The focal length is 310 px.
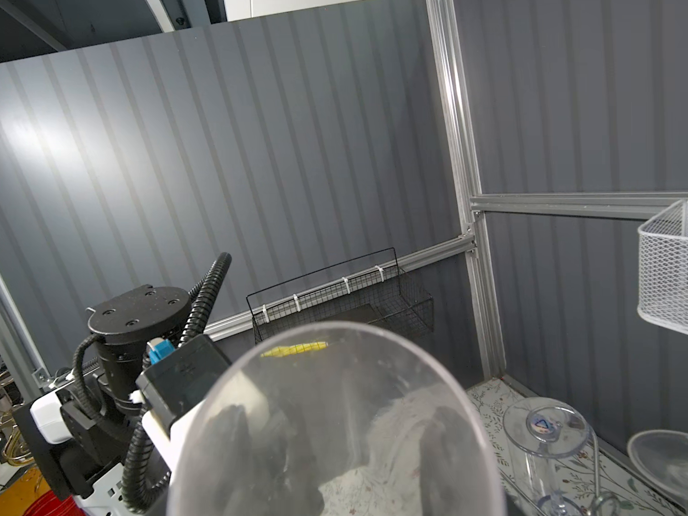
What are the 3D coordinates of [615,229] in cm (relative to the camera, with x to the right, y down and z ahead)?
(44.5, -4.4, 51.0)

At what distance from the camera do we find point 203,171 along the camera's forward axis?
63.0cm

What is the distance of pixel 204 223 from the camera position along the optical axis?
0.647m

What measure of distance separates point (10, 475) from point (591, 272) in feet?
5.312

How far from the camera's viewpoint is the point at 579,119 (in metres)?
0.514

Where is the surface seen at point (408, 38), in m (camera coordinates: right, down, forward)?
(0.147, -0.476, 0.707)

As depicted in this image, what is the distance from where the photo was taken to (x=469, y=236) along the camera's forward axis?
0.809 meters

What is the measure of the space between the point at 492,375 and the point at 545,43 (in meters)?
0.773

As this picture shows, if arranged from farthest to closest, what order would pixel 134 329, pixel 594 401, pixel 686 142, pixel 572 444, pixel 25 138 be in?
pixel 594 401 → pixel 25 138 → pixel 686 142 → pixel 572 444 → pixel 134 329

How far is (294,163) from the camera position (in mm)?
679

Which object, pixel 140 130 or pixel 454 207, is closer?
pixel 140 130

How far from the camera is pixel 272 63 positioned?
2.080 ft

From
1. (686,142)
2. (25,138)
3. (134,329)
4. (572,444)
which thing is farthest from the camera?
(25,138)

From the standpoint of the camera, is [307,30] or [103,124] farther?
[307,30]

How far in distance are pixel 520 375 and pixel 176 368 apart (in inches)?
37.05

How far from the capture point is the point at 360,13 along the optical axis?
2.196 ft

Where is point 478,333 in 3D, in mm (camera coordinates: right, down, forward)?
(385, 203, 890)

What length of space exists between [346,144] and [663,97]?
1.677 ft

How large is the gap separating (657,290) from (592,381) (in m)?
0.371

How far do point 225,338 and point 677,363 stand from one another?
81.2cm

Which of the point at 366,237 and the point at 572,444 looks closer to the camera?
the point at 572,444

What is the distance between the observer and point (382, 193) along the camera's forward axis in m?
0.747

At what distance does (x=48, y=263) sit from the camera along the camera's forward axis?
1.907ft
